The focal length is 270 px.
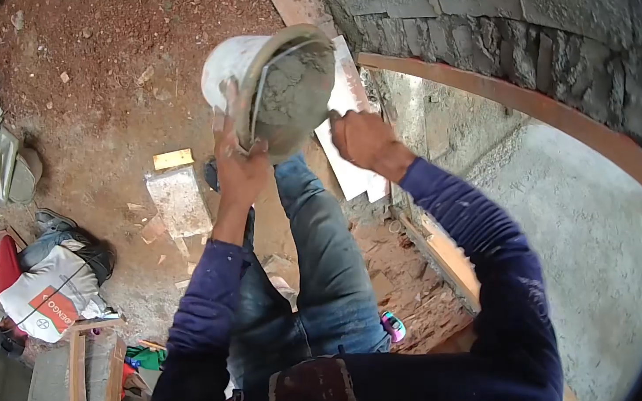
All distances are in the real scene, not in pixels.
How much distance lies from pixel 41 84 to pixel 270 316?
1.16 metres

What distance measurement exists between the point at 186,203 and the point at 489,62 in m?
1.08

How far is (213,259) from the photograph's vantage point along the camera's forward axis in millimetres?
325

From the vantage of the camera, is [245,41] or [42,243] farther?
[42,243]

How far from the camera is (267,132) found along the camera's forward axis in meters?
0.51

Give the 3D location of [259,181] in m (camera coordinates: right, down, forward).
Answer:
(-0.082, -0.025, 0.357)

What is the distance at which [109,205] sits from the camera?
3.058 ft

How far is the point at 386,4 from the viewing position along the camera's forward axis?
1.767ft

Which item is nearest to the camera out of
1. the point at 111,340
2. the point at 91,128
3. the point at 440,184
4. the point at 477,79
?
the point at 440,184

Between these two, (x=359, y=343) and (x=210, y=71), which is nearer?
(x=210, y=71)

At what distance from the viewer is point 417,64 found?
0.57 m

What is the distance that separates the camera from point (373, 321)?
0.51 metres

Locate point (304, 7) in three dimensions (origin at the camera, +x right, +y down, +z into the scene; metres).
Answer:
(-0.028, -0.651, 0.747)

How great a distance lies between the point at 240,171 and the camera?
335mm

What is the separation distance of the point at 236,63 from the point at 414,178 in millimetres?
309

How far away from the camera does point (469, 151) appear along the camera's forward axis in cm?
145.0

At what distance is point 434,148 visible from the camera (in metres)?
1.35

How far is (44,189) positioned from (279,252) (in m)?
1.23

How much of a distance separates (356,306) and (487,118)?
153.9 centimetres

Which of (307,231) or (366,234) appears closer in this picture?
(307,231)

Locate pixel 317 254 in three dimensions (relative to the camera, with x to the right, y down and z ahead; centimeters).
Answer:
(-0.5, 11.9, 59.4)

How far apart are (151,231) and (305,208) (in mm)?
823

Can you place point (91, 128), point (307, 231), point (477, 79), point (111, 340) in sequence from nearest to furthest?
point (477, 79) < point (307, 231) < point (91, 128) < point (111, 340)
